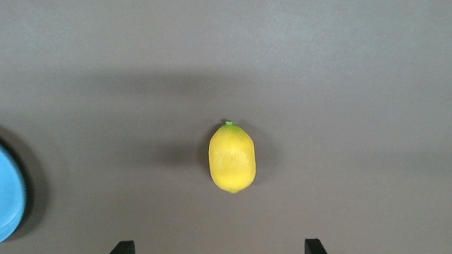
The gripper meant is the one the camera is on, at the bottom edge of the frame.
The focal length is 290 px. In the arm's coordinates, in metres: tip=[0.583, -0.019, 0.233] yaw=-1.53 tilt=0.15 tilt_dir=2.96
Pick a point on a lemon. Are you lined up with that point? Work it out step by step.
Lemon: pixel (232, 159)
Where the gripper would land: (233, 147)
Error right in the picture: about -0.003 m
Error up in the picture: about -0.013 m
Picture right, in the arm's axes = (cos(yaw), sin(yaw)) = (cos(-1.53), sin(-1.53)) = (0.041, -0.999)
Picture up, in the arm's axes = (-sin(yaw), cos(yaw)) = (0.999, 0.041)
Move = error right * picture right + error up * picture up = -0.003 * (0.041, -0.999) + (-0.013) * (0.999, 0.041) = (-0.013, 0.002) m
New position = tip + move = (0.583, -0.019) + (-0.013, 0.002) = (0.570, -0.017) m
Distance to move = sqrt((-0.013)^2 + 0.002^2) = 0.013 m
Lined up (within 0.02 m)? 0.013 < 0.02, so yes
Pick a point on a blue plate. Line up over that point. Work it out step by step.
Blue plate: pixel (12, 182)
Where the gripper would land: (233, 147)
Error right in the picture: about -0.318 m
Error up in the picture: about -0.061 m
Picture right, in the arm's axes = (cos(yaw), sin(yaw)) = (cos(-1.53), sin(-1.53)) = (0.041, -0.999)
Picture up, in the arm's axes = (-sin(yaw), cos(yaw)) = (0.999, 0.041)
Move = error right * picture right + error up * picture up = -0.318 * (0.041, -0.999) + (-0.061) * (0.999, 0.041) = (-0.074, 0.315) m
New position = tip + move = (0.583, -0.019) + (-0.074, 0.315) = (0.509, 0.296) m
Distance to move = sqrt((-0.074)^2 + 0.315^2) = 0.324 m
Lined up already (within 0.02 m)? 0.324 >= 0.02, so no
